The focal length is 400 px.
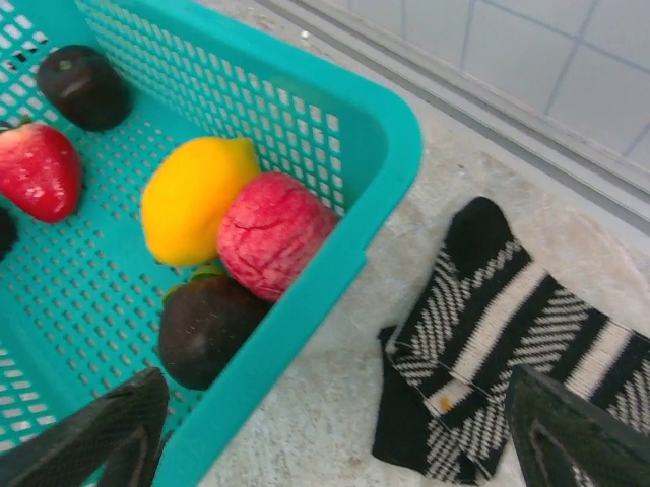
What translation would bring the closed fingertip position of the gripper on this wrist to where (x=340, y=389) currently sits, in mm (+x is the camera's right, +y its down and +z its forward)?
(5, 46, 127)

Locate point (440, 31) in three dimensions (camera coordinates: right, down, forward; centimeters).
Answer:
(9.0, -17.2, 31.9)

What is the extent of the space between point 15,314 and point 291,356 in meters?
0.262

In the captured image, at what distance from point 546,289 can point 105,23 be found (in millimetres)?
336

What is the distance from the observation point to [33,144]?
0.920 ft

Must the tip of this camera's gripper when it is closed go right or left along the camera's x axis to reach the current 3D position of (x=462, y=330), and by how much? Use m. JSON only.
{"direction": "right", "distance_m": 0.064}

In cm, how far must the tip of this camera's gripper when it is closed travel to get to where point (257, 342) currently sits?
4.6

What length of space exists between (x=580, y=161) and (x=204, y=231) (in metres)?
0.254

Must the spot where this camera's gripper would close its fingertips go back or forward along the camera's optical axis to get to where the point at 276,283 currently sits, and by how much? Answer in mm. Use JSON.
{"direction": "forward", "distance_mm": 102}

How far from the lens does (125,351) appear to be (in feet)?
0.834

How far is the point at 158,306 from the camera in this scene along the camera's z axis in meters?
0.261

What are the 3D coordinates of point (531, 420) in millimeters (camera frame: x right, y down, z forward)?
(43, 38, 84)

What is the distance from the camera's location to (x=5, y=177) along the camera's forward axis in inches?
10.83

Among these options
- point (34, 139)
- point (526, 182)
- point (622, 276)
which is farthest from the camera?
point (34, 139)

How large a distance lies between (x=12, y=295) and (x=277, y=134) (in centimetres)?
23.5

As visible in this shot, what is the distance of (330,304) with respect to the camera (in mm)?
134

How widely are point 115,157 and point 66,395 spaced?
0.179 meters

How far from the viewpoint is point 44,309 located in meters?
0.279

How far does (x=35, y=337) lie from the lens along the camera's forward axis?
27.1 cm

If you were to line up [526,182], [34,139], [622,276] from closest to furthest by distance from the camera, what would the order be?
1. [622,276]
2. [526,182]
3. [34,139]

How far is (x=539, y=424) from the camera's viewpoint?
0.265 feet

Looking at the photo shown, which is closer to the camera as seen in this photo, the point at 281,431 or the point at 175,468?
the point at 175,468

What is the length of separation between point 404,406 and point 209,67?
8.45 inches

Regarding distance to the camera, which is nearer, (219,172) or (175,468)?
(175,468)

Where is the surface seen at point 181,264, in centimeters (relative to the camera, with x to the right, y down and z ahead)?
(-8.9, 1.2, 23.8)

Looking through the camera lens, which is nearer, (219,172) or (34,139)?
(219,172)

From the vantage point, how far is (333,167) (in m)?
0.210
